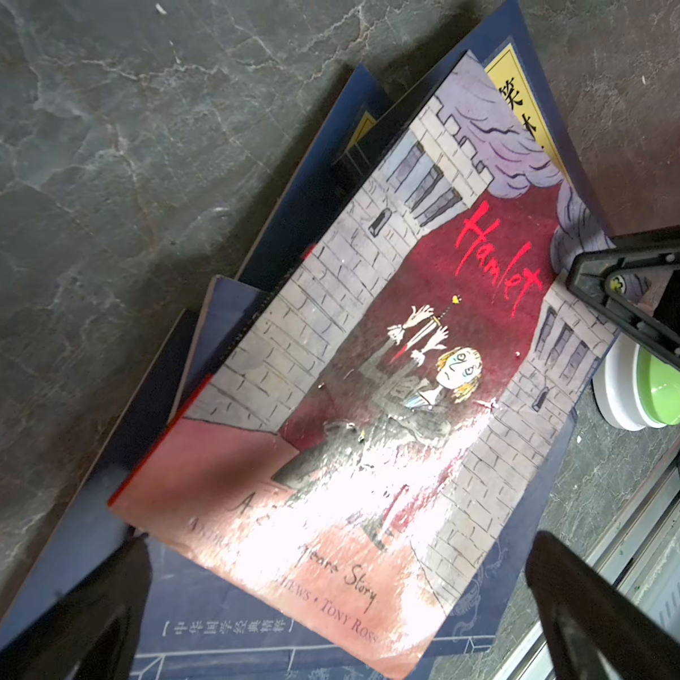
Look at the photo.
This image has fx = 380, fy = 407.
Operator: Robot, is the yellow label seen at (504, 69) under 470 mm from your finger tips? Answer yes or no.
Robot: Yes.
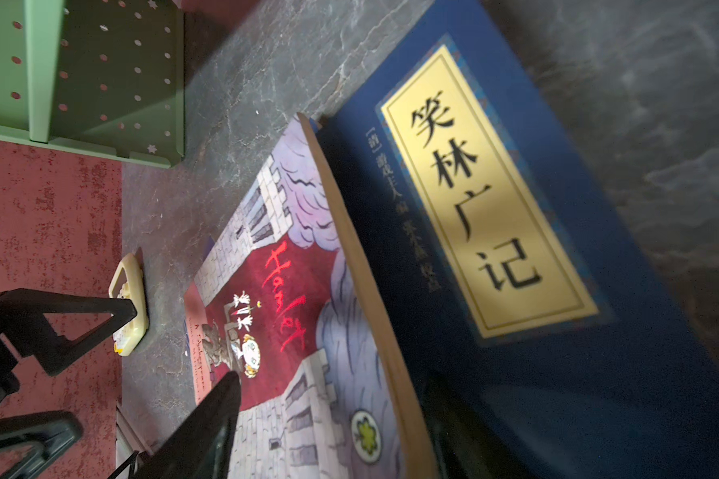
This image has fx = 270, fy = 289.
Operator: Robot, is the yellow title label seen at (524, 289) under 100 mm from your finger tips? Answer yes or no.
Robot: Yes.
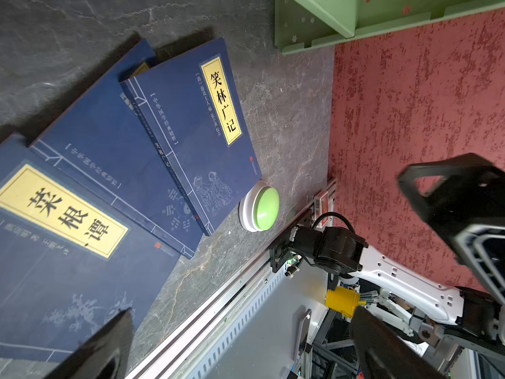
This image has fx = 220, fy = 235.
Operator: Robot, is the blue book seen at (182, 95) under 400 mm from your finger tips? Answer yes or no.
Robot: Yes.
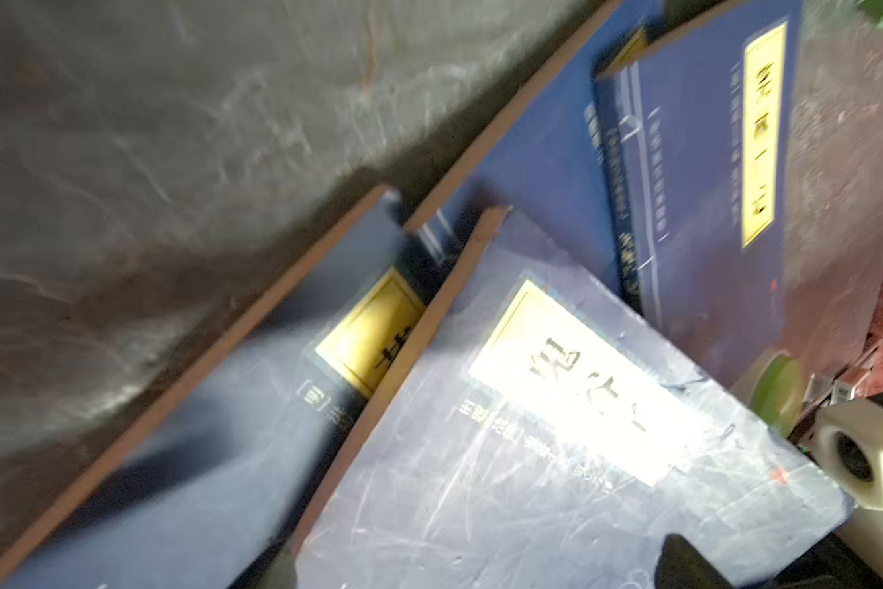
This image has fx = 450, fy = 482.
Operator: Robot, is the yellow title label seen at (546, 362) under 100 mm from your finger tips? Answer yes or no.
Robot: Yes.
